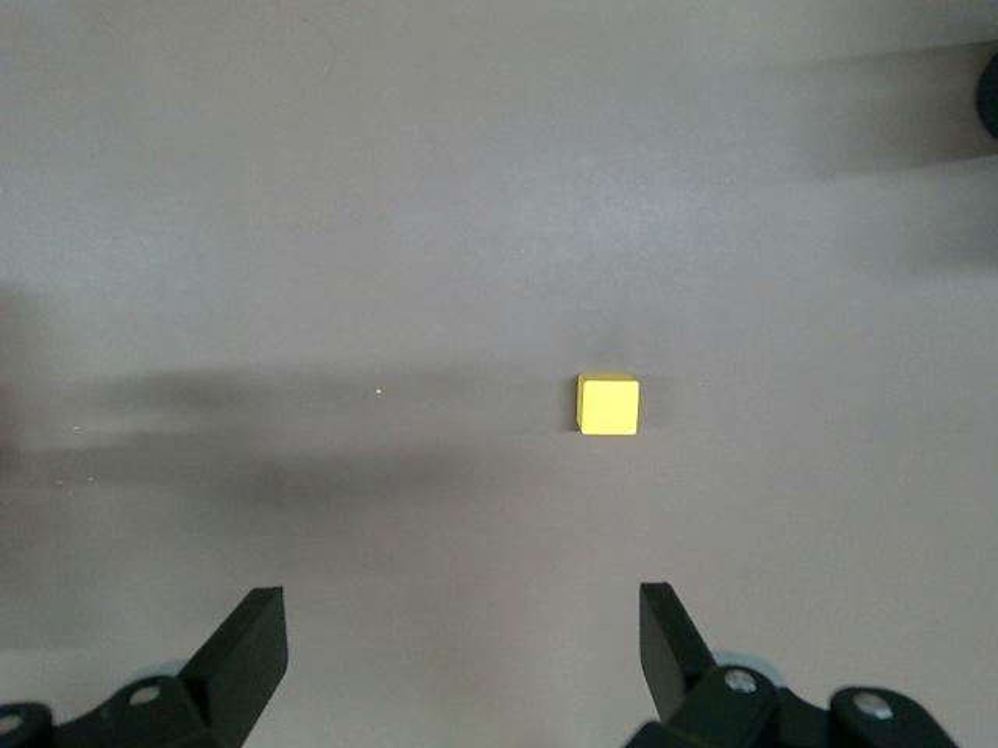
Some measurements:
Query: Can you estimate how wide the block actually is? Answer in cm. No need to be exact.
Result: 5 cm wide.
